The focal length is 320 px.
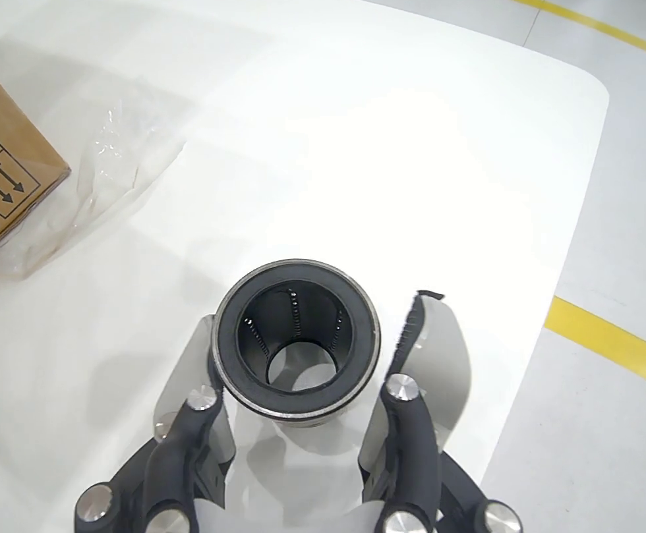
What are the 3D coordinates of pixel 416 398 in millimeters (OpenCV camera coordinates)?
(23, 34, 81)

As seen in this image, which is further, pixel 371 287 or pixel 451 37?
pixel 451 37

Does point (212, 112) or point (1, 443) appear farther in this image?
point (212, 112)

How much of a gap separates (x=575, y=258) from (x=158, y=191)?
1.071m

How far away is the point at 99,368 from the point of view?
152 millimetres

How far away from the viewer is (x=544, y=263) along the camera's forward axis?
0.628 feet

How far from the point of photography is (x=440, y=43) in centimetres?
29.2

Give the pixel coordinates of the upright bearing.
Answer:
[339,342]

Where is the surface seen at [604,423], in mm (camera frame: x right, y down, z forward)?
(641, 355, 729)

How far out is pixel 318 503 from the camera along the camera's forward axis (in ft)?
0.429

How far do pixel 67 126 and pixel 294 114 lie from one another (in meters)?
0.181

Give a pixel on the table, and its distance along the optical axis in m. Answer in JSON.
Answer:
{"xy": [372, 146], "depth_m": 0.231}

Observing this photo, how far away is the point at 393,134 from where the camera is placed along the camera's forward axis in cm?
23.7

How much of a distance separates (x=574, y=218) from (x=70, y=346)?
30.1 cm

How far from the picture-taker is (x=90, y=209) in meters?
0.185

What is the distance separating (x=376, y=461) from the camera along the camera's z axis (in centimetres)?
7.8

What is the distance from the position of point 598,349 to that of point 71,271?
1.057 m

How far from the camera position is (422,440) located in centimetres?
7.3

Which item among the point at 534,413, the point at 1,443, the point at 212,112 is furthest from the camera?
the point at 534,413
